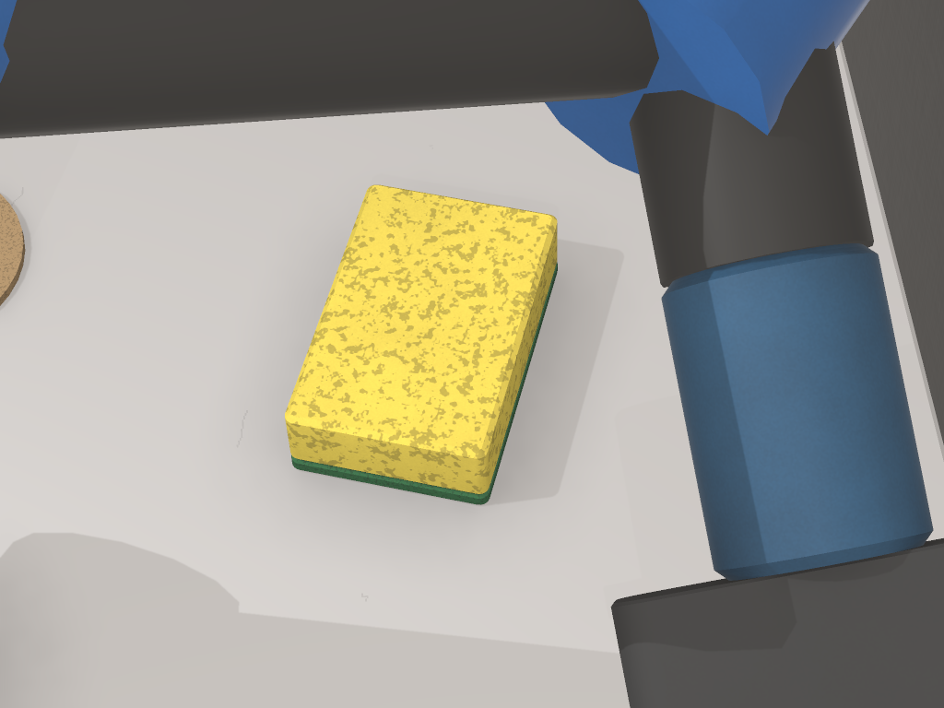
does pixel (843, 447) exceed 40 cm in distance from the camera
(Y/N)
Y

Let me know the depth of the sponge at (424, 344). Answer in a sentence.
Seen from the camera, the sponge at (424, 344) lies at a depth of 87.5 cm.

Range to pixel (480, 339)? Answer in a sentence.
Relative to the camera, pixel (480, 339) sits at a depth of 87.6 cm.

